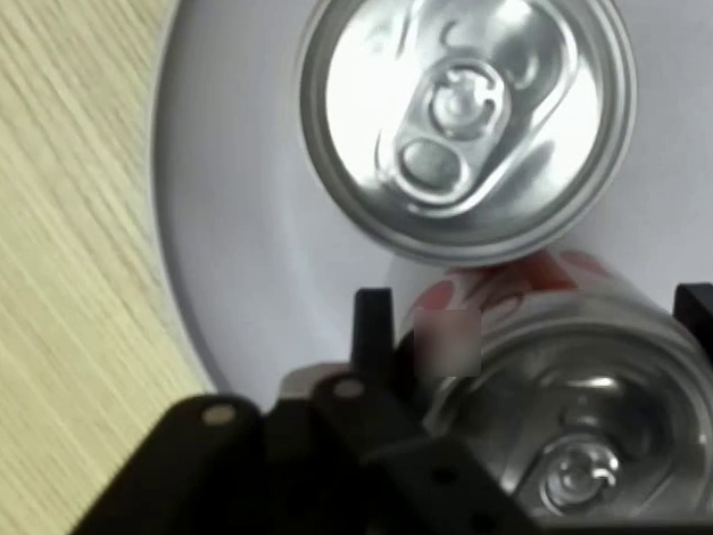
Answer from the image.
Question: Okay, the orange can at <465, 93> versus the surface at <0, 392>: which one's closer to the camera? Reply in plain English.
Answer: Comparing the orange can at <465, 93> with the surface at <0, 392>, the nearer to the camera is the orange can at <465, 93>.

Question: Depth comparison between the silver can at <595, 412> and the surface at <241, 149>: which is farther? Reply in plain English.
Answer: For the silver can at <595, 412> versus the surface at <241, 149>, the deeper object is the surface at <241, 149>.

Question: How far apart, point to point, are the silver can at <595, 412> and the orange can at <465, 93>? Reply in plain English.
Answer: Going straight from the silver can at <595, 412> to the orange can at <465, 93> covers 5.8 centimetres.

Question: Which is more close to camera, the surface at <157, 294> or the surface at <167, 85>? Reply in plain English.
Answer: Looking at the surface at <157, 294> and the surface at <167, 85>, the camera sits closer to the surface at <167, 85>.

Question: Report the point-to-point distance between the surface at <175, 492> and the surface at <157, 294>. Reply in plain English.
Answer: The vector from the surface at <175, 492> to the surface at <157, 294> has a length of 16.3 centimetres.

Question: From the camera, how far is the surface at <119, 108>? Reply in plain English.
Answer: The distance from the camera to the surface at <119, 108> comes out to 24.1 centimetres.

